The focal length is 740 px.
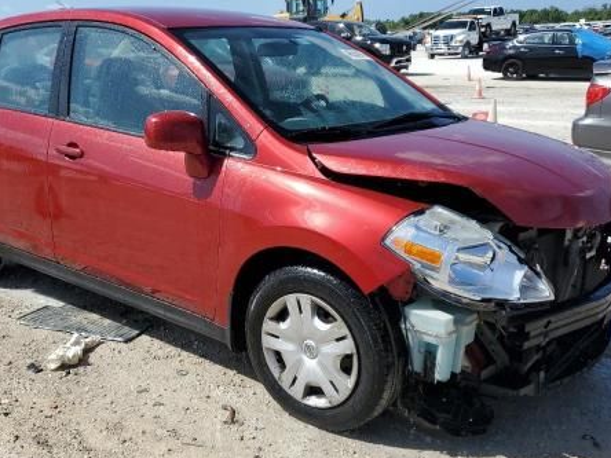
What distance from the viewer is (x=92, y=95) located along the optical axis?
12.7ft

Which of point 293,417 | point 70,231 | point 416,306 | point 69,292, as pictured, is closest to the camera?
point 416,306

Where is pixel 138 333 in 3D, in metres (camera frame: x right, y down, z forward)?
(-0.97, 0.61, 4.22)

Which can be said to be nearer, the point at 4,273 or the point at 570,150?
the point at 570,150

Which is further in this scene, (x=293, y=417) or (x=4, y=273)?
(x=4, y=273)

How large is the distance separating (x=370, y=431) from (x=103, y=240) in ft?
5.56

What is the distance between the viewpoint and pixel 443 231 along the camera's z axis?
2.82 meters

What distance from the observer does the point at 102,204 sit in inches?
148

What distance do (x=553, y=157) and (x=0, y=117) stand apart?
3.10m

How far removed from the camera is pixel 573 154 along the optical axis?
357cm

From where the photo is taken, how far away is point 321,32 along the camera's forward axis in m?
4.52

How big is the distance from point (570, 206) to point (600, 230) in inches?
22.4

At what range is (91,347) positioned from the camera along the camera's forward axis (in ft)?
13.2

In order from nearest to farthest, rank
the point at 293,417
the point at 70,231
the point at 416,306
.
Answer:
the point at 416,306, the point at 293,417, the point at 70,231

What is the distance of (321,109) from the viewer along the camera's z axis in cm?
362

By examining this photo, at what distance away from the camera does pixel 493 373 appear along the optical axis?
302 cm

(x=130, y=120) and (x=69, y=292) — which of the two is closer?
(x=130, y=120)

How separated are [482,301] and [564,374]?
0.72 meters

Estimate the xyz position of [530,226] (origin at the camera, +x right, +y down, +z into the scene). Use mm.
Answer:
(869, -10, 2902)

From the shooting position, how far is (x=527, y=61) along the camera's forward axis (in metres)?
23.2

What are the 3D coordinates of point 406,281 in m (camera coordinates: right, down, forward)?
(0.38, 0.20, 2.80)

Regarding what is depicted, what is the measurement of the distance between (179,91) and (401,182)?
1.20m

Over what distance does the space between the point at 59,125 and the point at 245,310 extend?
1516 mm
